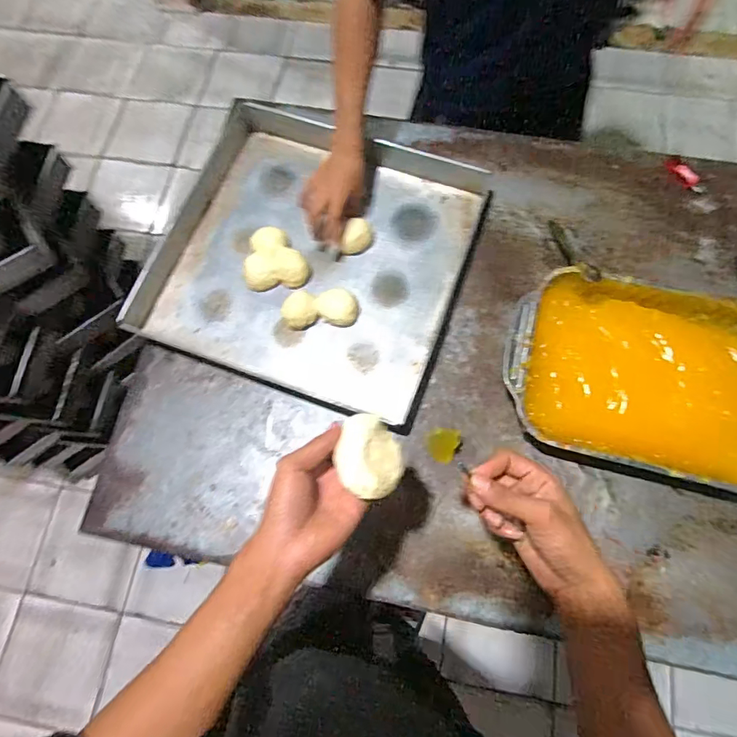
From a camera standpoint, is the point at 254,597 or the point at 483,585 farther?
the point at 483,585

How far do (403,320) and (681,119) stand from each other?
68.01 inches

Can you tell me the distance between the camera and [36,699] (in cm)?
124.3

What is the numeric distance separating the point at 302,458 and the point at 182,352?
42.6cm

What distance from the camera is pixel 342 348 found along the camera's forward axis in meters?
0.747

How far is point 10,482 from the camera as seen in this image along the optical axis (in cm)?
146.3

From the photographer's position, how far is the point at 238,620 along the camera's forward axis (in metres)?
0.362

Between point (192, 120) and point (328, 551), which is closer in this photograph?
point (328, 551)

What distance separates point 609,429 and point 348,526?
428 millimetres

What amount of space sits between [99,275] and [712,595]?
4.133ft

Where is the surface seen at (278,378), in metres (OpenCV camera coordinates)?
(-0.142, 0.015, 0.738)

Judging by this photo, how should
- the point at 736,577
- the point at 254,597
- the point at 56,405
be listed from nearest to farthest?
the point at 254,597
the point at 736,577
the point at 56,405

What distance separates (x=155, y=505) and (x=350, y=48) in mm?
714

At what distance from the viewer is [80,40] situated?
76.68 inches

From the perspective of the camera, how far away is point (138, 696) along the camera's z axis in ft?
1.087

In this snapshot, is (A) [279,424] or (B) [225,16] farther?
(B) [225,16]

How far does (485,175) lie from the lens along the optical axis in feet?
2.654

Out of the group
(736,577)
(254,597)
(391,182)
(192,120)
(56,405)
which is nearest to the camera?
(254,597)

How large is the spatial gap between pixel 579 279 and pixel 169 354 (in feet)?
2.114

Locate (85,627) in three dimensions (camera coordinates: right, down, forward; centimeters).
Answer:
(-80.3, 73.5, 132.2)

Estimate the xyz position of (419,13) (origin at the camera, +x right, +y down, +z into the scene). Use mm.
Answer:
(85, -588, 774)

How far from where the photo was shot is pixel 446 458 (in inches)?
16.00

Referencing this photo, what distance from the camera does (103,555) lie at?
1382 mm
